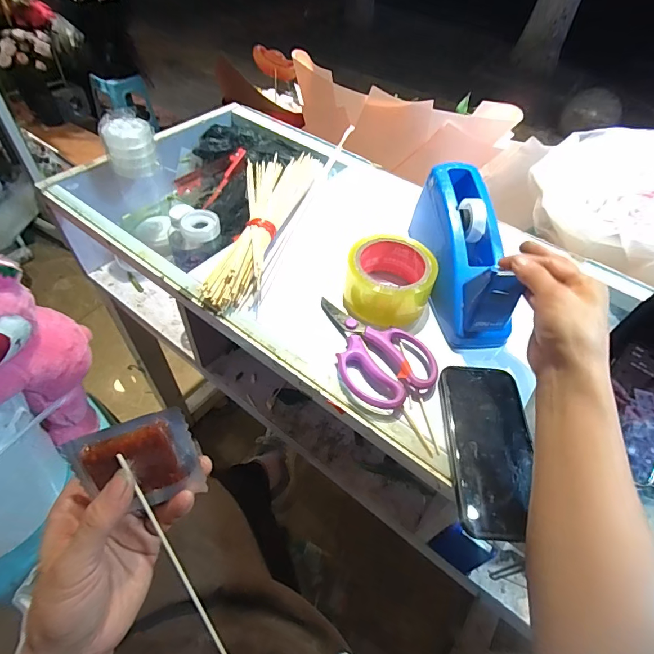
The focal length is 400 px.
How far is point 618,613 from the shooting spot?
22.7cm

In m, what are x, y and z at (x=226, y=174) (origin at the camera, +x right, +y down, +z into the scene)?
(-0.179, -0.271, 0.712)

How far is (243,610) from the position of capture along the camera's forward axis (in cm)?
46.4

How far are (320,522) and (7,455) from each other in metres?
0.740

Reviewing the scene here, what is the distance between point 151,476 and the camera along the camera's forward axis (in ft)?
0.788

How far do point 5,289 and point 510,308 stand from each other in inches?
21.80

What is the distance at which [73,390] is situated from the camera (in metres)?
0.589

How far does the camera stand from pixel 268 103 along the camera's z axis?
1348 millimetres

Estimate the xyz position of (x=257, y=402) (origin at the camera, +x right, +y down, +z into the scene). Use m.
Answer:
(-0.099, 0.108, 0.570)

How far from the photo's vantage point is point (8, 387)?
0.472 meters

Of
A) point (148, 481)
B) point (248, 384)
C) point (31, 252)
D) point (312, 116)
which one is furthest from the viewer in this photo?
point (31, 252)

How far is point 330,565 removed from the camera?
97.3cm

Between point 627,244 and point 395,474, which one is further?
point 627,244

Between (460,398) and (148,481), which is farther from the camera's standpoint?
(460,398)

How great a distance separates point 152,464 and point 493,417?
297mm

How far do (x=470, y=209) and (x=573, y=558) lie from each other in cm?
34.1

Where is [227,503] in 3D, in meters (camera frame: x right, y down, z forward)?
(-0.137, 0.244, 0.553)

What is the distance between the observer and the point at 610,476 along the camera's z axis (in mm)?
262

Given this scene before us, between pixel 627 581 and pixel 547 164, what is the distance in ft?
2.604

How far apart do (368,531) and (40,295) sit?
1467 millimetres

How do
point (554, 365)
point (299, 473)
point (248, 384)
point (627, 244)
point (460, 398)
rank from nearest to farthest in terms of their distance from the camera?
1. point (554, 365)
2. point (460, 398)
3. point (248, 384)
4. point (627, 244)
5. point (299, 473)

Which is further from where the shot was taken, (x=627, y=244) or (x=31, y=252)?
(x=31, y=252)

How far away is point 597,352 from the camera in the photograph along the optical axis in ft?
0.945
